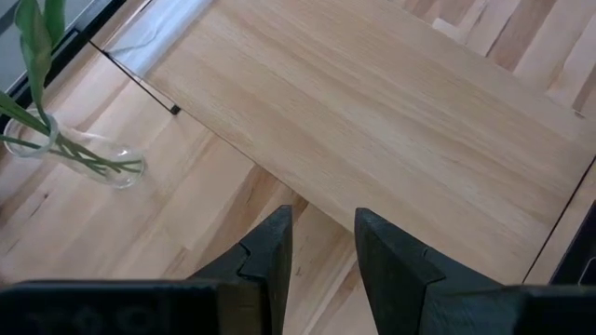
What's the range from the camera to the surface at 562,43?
About 17 inches from the camera.
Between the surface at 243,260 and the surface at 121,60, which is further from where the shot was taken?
The surface at 121,60, it's more distant.
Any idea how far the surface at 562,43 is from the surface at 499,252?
Around 15 inches.
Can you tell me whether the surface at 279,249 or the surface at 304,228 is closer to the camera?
The surface at 279,249 is the nearer one.
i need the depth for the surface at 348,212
About 10 inches from the camera.
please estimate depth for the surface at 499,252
Roughly 9 inches.
